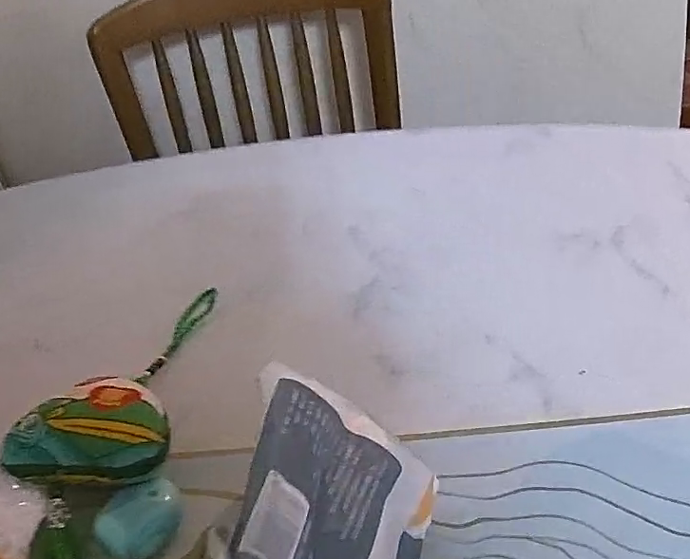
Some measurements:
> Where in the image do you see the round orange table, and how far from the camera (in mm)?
can't see any round orange table
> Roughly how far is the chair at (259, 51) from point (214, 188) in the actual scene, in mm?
about 627 mm
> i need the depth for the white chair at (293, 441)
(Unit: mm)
no white chair in view
